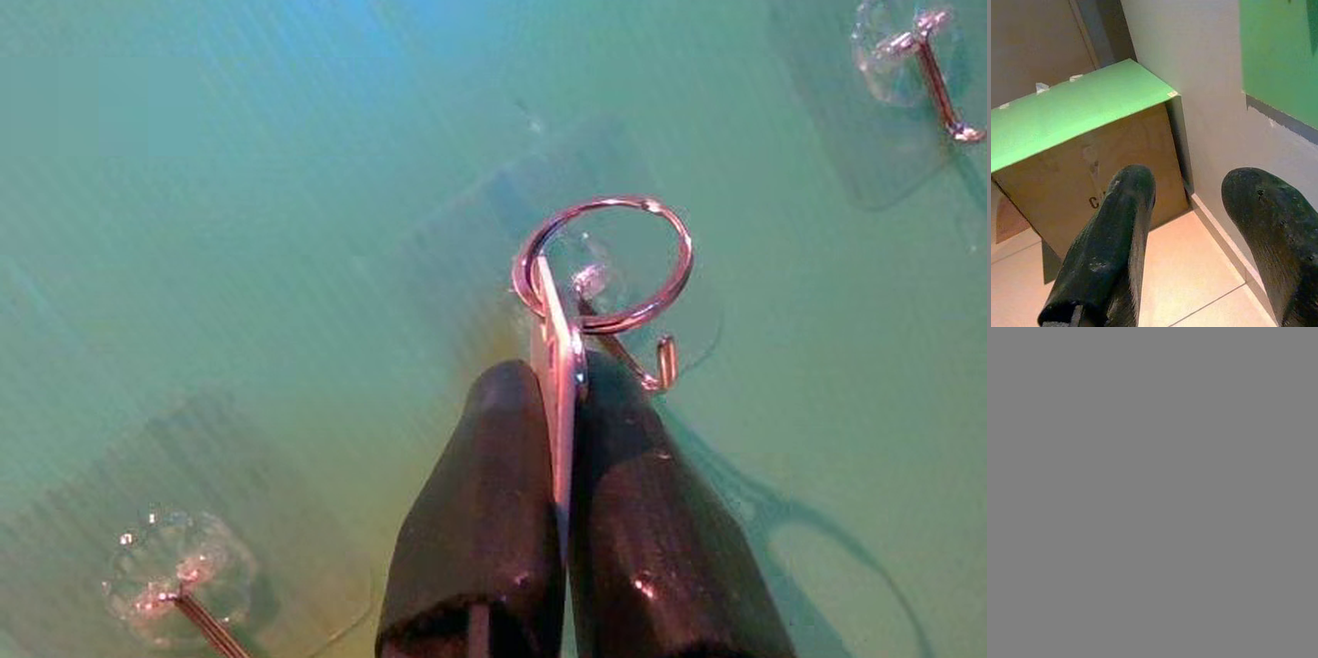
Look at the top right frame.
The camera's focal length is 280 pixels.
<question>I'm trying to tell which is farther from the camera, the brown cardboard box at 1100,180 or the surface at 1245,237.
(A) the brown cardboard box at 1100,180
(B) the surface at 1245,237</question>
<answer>A</answer>
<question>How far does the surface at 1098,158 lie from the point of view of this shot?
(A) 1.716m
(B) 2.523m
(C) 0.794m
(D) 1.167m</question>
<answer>C</answer>
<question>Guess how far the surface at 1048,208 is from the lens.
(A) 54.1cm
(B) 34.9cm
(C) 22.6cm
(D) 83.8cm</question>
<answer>D</answer>
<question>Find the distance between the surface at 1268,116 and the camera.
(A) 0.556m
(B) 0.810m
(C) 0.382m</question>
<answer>C</answer>
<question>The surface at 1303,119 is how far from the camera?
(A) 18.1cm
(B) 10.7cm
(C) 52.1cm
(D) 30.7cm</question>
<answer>D</answer>
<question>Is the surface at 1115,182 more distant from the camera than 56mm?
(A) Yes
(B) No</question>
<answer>A</answer>
